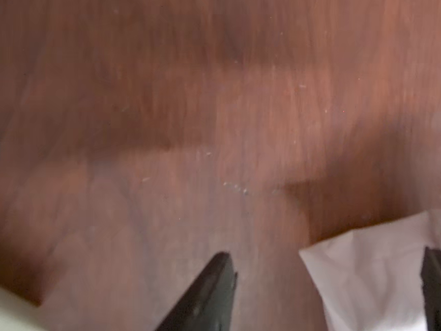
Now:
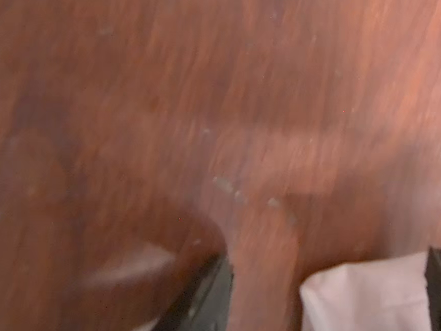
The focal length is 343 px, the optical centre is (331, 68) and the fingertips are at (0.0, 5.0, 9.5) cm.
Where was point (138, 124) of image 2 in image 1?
[161, 159]
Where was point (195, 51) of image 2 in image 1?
[185, 103]
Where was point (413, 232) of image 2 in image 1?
[421, 195]
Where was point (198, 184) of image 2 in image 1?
[213, 189]
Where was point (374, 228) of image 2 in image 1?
[376, 198]
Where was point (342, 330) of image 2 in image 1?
[340, 279]
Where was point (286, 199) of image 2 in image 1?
[286, 188]
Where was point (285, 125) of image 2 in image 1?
[268, 135]
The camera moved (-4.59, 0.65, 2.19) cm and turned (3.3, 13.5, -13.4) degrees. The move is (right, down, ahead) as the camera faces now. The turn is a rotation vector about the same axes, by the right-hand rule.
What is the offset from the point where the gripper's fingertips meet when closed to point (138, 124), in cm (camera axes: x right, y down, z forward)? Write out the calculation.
In image 1: (161, 159)
Lens distortion: small
With the camera's turn undone = (161, 159) rotated by (-3.3, -13.5, 13.4) degrees = (17, 138)
Shift in x = 17 - 138 = -121 px
Pixels from centre = 17 - 331 = -314 px
Depth = (focal length × move right - pixels from centre × move ahead) / shift = (343 × (-4.59) - (-314) × 2.19) / (-121) = (-1574.37 - (-687.66)) / (-121) = -886.71 / (-121) = 7.3 cm
Right of the camera = (x - centre x) × depth / focal length = (138 - 331) × 7.3 / 343 = -4.1 cm
Down from the camera = (y - centre y) × depth / focal length = (124 - 68) × 7.3 / 343 = 1.2 cm
From the fingertips = (right, down, depth) - fingertips = (-4.1, 1.2, 7.3) - (0.0, 5.0, 9.5) = (-4.1, -3.8, -2.2) cm
Between the fingers? no
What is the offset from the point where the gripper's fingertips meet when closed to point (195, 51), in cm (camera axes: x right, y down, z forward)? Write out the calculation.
In image 1: (185, 103)
Lens distortion: small
With the camera's turn undone = (185, 103) rotated by (-3.3, -13.5, 13.4) degrees = (69, 79)
Shift in x = 69 - 195 = -126 px
Pixels from centre = 69 - 331 = -262 px
Depth = (focal length × move right - pixels from centre × move ahead) / shift = (343 × (-4.59) - (-262) × 2.19) / (-126) = (-1574.37 - (-573.78)) / (-126) = -1000.59 / (-126) = 7.9 cm
Right of the camera = (x - centre x) × depth / focal length = (195 - 331) × 7.9 / 343 = -3.1 cm
Down from the camera = (y - centre y) × depth / focal length = (51 - 68) × 7.9 / 343 = -0.4 cm
From the fingertips = (right, down, depth) - fingertips = (-3.1, -0.4, 7.9) - (0.0, 5.0, 9.5) = (-3.1, -5.4, -1.6) cm
Between the fingers? no
